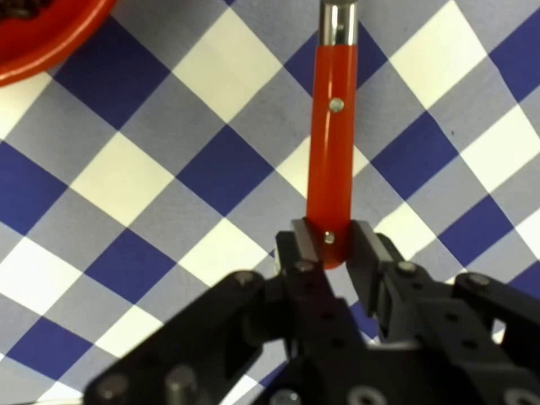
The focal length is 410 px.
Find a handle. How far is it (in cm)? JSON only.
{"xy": [332, 145], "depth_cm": 15.6}
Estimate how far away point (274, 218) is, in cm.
25.4
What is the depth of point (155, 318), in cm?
27.5
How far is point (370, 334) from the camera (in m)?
0.092
